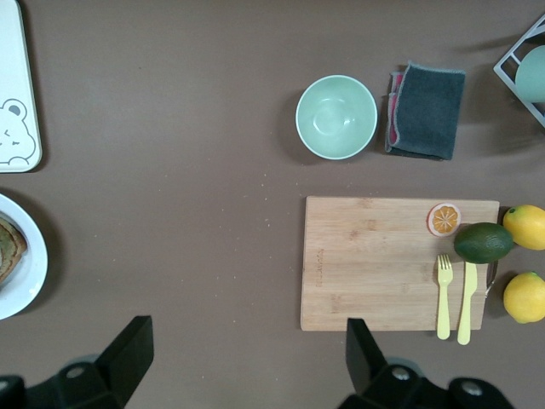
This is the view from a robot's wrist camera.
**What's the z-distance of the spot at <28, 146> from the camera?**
0.515 m

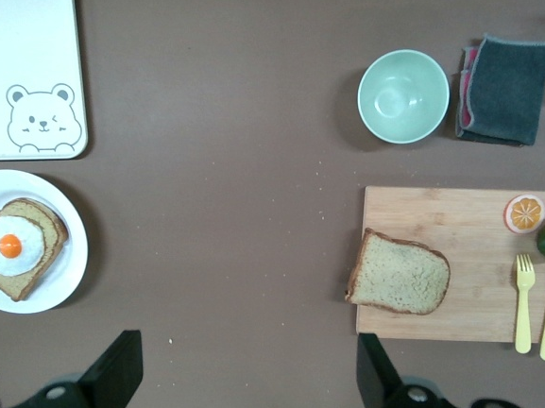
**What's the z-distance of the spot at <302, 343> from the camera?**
0.594 m

